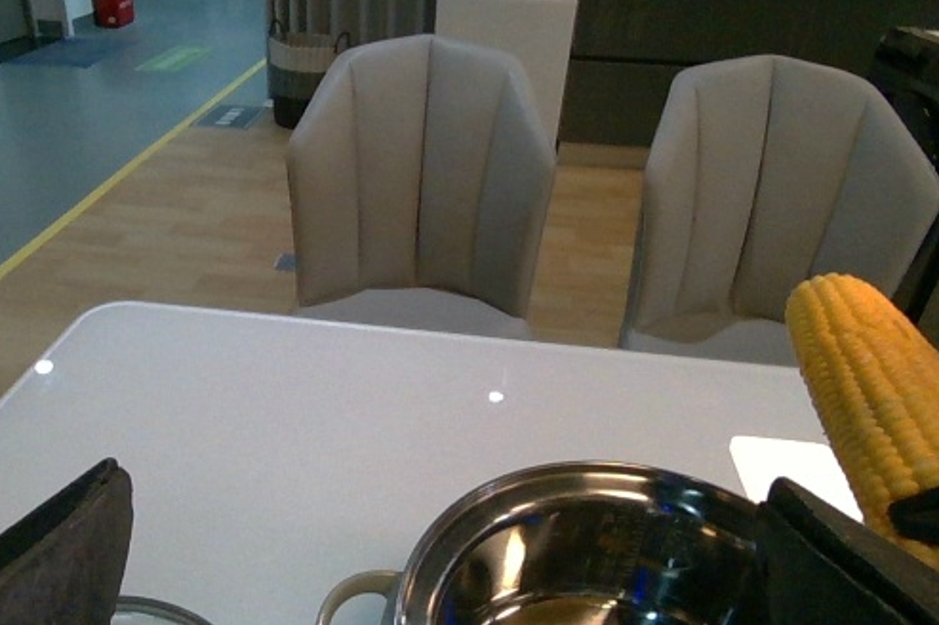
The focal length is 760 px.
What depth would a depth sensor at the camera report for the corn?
About 24.7 centimetres
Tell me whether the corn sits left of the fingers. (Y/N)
N
